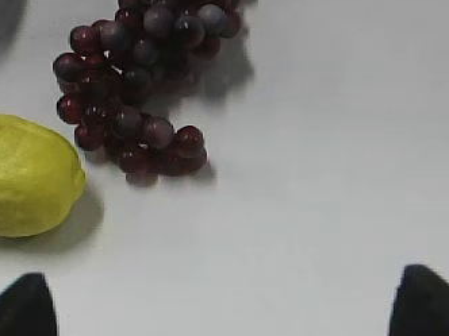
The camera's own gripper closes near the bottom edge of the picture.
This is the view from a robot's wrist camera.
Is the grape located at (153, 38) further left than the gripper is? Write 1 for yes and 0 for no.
1
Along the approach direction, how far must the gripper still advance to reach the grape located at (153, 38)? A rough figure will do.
To be level with the grape located at (153, 38), the gripper must still advance 12 in.
